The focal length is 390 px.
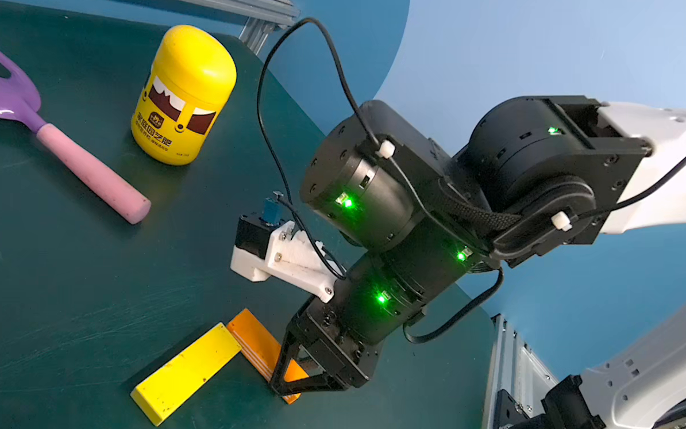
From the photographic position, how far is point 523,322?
2.304 feet

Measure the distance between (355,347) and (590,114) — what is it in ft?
0.653

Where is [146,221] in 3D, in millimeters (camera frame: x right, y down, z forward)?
(-177, 7, 339)

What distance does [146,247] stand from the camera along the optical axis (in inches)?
12.72

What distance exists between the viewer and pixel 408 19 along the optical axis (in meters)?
0.646

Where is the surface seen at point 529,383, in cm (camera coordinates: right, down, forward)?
(30.9, 26.5, 63.6)

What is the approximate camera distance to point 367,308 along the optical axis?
0.862ft

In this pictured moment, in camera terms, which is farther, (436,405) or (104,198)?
(436,405)

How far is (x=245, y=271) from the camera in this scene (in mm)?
290

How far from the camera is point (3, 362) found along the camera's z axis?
21.4 centimetres

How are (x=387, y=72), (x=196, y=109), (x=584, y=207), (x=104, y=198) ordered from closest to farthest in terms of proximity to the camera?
(x=584, y=207), (x=104, y=198), (x=196, y=109), (x=387, y=72)

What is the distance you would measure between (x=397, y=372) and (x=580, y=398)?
8.05 inches

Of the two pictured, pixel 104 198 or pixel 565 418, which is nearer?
pixel 104 198

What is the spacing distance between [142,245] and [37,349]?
11.0cm

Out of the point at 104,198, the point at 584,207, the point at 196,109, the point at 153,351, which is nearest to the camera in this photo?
the point at 584,207

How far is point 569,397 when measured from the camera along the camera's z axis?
0.438 meters

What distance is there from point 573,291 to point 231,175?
22.85 inches

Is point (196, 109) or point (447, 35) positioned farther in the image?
point (447, 35)

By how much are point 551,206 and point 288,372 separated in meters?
0.223

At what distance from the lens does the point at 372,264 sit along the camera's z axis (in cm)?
25.9

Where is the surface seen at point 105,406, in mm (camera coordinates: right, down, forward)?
(-153, 116, 233)

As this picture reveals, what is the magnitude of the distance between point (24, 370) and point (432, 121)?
0.614m

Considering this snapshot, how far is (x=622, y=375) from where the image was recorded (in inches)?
15.75
